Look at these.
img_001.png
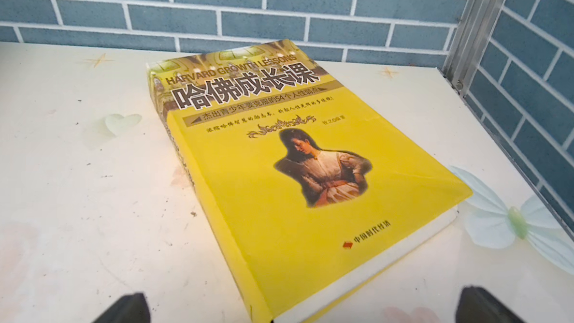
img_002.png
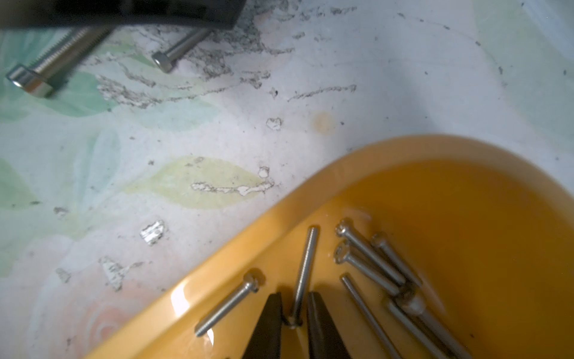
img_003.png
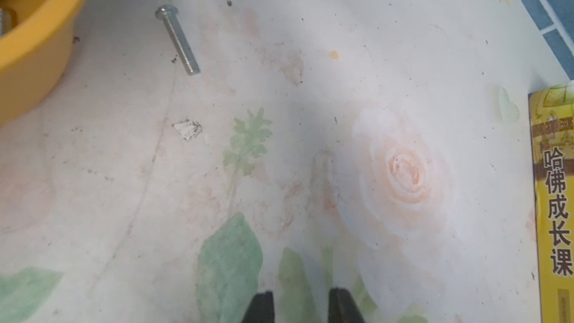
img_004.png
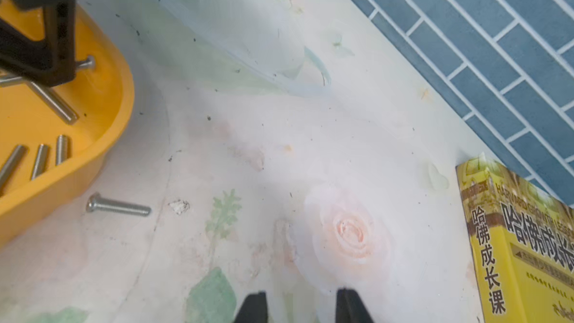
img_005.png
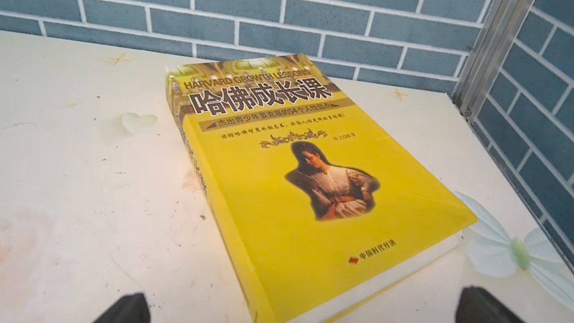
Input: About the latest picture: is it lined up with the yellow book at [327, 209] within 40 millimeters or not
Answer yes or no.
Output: No
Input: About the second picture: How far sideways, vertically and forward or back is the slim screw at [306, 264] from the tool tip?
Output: Travel 7 millimeters right, 13 millimeters up and 9 millimeters forward.
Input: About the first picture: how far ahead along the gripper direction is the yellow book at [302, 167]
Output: 140 millimeters more.
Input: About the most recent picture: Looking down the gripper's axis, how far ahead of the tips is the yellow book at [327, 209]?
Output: About 117 millimeters along the axis.
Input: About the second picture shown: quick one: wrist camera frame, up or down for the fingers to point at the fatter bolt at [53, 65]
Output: Up in the wrist-cam view.
